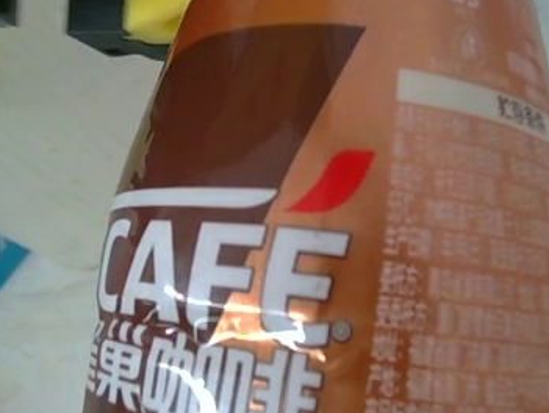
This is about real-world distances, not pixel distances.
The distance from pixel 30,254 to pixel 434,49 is 578 mm.
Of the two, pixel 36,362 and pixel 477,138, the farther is pixel 36,362.
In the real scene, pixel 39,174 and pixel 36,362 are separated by 161 mm, point to point.
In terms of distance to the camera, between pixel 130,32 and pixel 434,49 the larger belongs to pixel 130,32.
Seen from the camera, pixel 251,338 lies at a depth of 56 mm.
